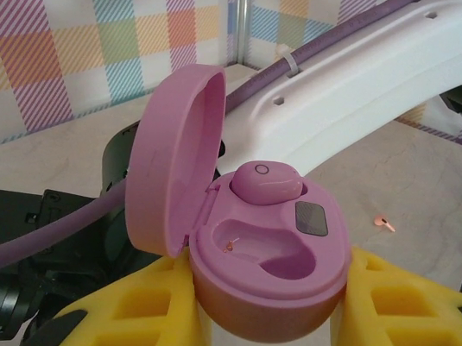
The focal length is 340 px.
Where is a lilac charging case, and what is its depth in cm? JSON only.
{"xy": [281, 259], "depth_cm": 8.1}
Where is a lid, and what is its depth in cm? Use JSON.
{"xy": [178, 140], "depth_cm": 5.9}
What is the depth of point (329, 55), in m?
0.174
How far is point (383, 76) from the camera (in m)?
0.172
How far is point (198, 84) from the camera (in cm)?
7.1
